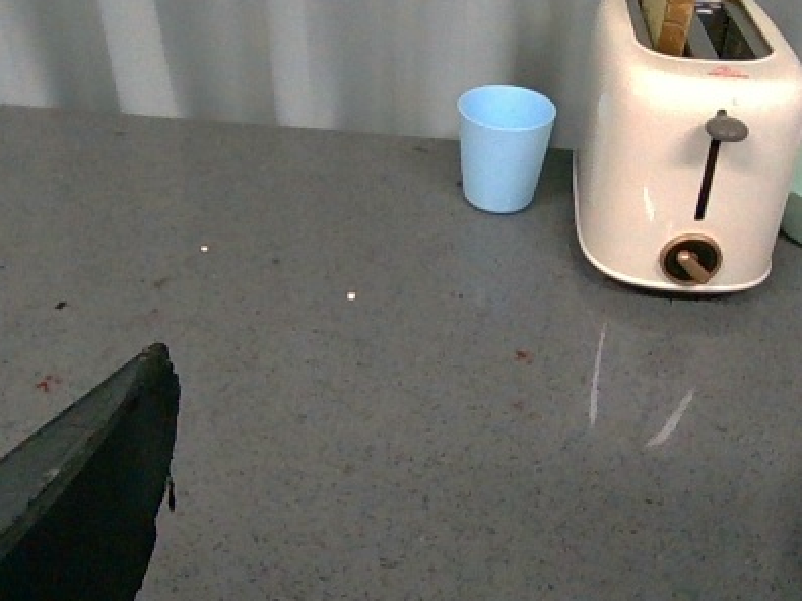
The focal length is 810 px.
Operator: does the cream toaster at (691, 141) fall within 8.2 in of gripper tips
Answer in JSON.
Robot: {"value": false}
